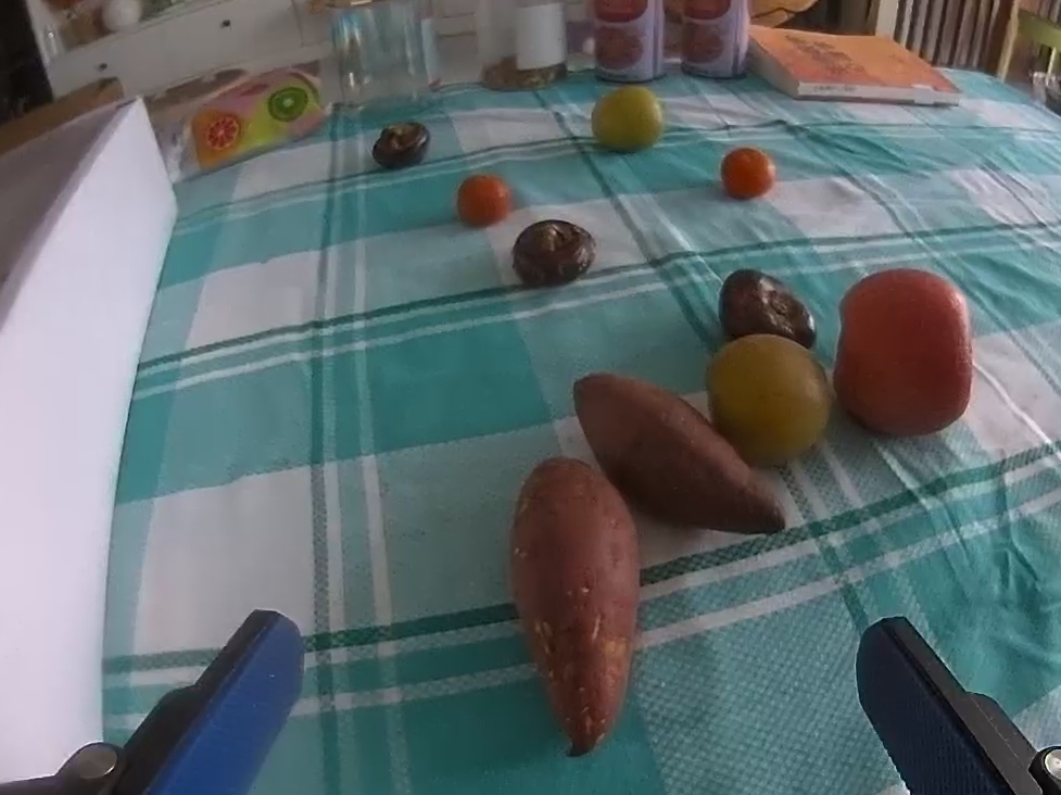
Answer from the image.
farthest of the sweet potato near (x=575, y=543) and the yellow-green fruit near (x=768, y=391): The yellow-green fruit
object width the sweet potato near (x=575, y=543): 3.6 cm
